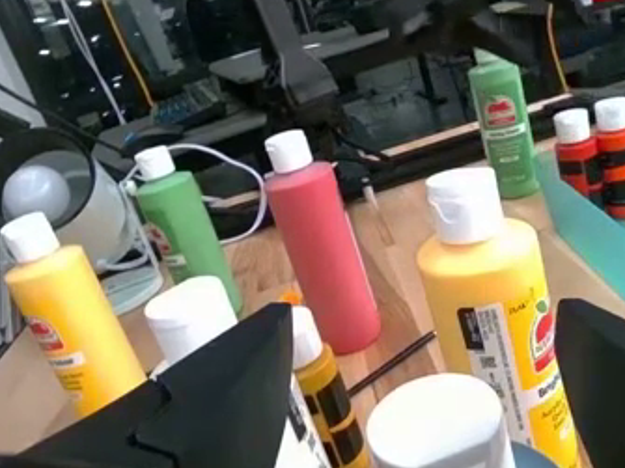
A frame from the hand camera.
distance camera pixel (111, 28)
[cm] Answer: ~384.1cm
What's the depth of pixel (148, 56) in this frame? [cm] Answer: ~391.3cm
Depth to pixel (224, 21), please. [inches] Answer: ~153.1in
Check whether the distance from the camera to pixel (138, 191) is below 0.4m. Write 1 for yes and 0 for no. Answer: 0
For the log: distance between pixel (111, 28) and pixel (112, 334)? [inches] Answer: ~150.7in
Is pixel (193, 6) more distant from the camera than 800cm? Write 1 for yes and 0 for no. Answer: 0
